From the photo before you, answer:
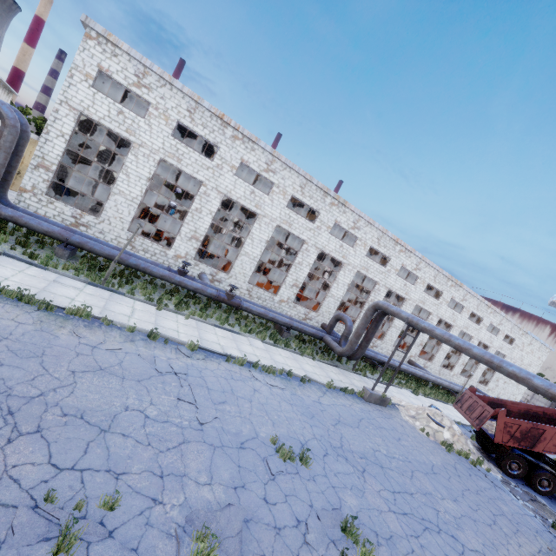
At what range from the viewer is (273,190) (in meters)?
20.7

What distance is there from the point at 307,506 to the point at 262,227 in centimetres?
1731

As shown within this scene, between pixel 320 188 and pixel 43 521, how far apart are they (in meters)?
21.9

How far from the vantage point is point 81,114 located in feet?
51.5

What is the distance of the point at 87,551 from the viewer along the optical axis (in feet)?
13.0

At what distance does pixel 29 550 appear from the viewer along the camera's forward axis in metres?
3.69

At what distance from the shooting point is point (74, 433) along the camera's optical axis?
5.49 metres

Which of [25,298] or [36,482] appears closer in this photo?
[36,482]

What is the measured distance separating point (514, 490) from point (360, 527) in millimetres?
12688

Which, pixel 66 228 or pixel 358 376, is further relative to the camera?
pixel 358 376

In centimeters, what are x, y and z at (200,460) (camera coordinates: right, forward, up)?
(-178, 636, -416)

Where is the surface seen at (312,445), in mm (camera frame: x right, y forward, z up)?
(1113, 9016, -5423)

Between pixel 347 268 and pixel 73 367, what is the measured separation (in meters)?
21.5

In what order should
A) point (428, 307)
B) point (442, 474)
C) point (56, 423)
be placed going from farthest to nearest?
point (428, 307) → point (442, 474) → point (56, 423)

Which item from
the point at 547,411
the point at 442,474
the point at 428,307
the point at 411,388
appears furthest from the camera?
the point at 428,307

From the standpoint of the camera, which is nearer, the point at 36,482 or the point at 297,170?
the point at 36,482

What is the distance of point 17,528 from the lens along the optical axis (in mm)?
3795

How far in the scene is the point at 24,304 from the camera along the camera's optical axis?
854 cm

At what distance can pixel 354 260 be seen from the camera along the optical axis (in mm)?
25000

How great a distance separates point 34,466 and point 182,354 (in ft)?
19.2

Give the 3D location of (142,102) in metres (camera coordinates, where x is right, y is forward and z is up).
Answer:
(-12.26, 25.06, 15.86)

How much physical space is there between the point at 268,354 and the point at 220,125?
14.9 meters

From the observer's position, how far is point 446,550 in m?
7.50
